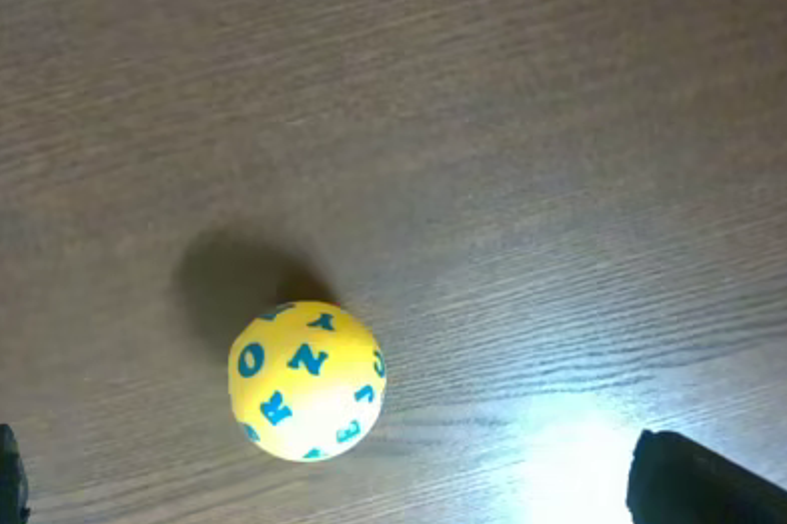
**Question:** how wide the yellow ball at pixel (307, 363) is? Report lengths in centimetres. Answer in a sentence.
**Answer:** The estimated width of the yellow ball at pixel (307, 363) is 6 centimetres.

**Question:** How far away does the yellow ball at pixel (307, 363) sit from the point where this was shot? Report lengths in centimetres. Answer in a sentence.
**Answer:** The range from the camera to the yellow ball at pixel (307, 363) is 25 centimetres.

